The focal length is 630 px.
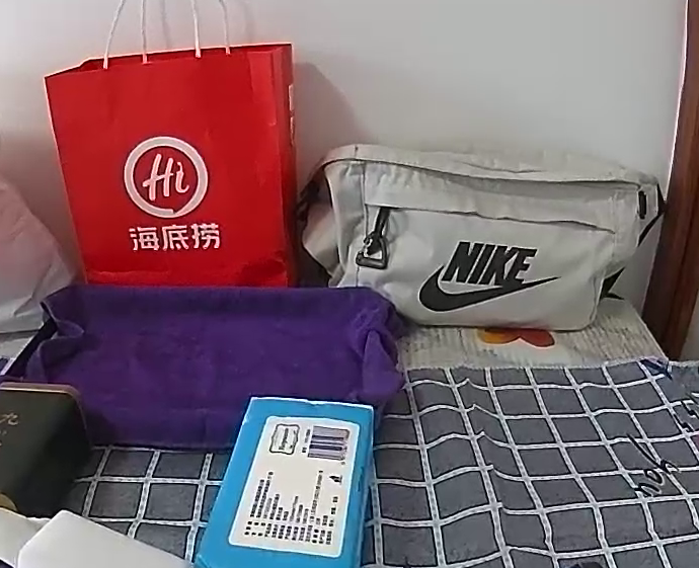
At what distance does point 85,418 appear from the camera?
0.449m

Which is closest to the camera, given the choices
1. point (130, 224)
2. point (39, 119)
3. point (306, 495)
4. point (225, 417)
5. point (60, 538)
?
point (60, 538)

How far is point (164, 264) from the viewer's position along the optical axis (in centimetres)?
63.8

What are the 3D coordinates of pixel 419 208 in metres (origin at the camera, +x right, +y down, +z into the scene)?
(0.069, -0.075, 0.610)

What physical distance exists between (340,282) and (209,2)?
346mm

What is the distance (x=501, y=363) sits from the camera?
1.942 ft

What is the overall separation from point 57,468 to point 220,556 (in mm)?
170

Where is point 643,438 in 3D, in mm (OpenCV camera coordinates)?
(262, 126, 494)

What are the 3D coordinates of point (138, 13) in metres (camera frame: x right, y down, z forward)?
(-0.226, -0.313, 0.629)

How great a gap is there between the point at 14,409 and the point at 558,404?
0.460m

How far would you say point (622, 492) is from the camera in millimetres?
427

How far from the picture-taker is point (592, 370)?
0.585 metres

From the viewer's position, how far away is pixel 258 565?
1.016 feet

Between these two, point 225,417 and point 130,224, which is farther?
point 130,224

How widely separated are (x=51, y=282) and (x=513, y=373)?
0.494m

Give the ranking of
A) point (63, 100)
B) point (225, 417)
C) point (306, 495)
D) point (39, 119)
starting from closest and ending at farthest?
1. point (306, 495)
2. point (225, 417)
3. point (63, 100)
4. point (39, 119)

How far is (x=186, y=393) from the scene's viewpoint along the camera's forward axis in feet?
1.730

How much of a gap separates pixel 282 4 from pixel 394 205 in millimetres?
260

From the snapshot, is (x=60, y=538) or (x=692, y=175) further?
(x=692, y=175)

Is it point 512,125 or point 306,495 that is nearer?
point 306,495

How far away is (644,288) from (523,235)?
1.016ft

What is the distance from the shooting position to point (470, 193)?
611 mm

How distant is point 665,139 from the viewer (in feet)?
2.345
